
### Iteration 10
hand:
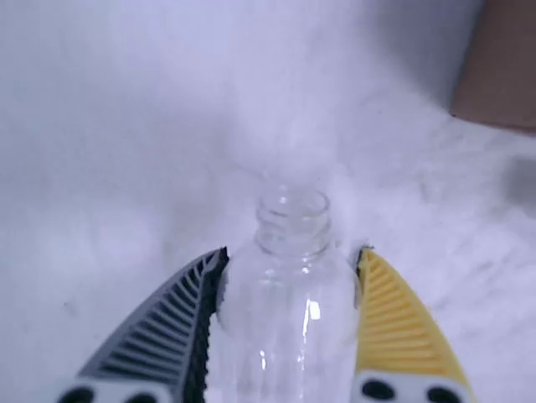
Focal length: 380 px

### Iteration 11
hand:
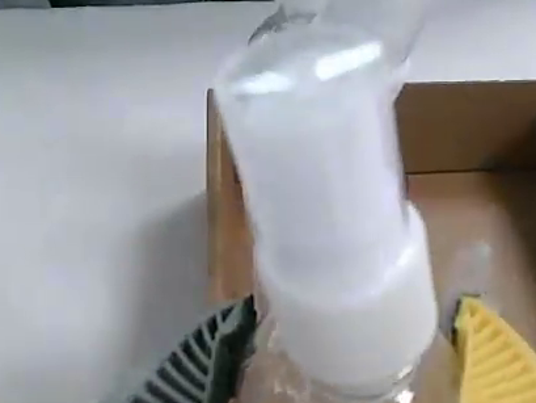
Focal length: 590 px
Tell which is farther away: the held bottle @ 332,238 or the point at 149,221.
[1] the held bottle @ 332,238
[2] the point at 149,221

[2]

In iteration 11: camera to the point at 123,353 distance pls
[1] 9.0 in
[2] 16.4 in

[1]

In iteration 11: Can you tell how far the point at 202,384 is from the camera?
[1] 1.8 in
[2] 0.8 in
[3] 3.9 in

[3]

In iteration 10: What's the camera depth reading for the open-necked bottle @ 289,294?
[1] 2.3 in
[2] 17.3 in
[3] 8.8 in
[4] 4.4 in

[4]

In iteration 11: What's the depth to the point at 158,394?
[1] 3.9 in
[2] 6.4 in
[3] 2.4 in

[1]

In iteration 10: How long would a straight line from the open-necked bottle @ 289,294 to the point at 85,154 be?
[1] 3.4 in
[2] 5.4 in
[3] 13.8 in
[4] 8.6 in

[1]

